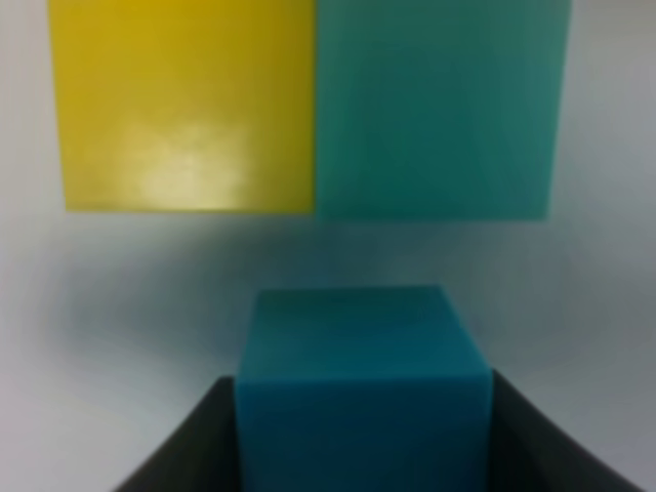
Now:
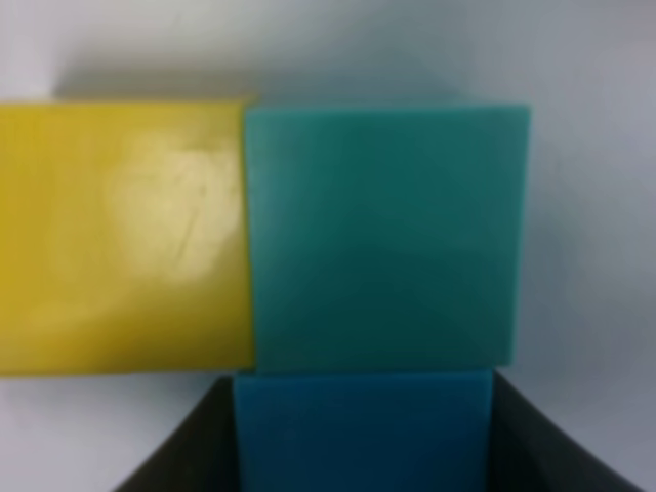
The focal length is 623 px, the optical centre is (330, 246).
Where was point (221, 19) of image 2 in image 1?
out of view
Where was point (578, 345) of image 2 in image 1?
[612, 249]
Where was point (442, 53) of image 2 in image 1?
out of view
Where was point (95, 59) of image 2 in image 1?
out of view
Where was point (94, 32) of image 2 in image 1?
out of view
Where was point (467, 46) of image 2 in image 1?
out of view
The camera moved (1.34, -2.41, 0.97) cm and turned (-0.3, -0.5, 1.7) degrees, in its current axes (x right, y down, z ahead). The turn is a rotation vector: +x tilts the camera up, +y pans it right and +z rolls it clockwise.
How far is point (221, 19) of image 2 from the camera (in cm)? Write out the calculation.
In image 1: out of view, so can't triangulate
Estimated depth ~ 11.9 cm
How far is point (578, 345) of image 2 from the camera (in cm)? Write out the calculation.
In image 1: (612, 249)
Lens distortion: small
With the camera's turn undone = (612, 249) rotated by (0.3, 0.5, -1.7) degrees = (618, 237)
Shift in y = 237 - 345 = -108 px
Pixels from centre = 237 - 246 = -9 px
Depth = (focal length * move down - pixels from centre * move ahead) / shift = (623 * (-2.41) - (-9) * 0.97) / (-108) = (-1501.43 - (-8.73)) / (-108) = -1492.7 / (-108) = 13.8 cm
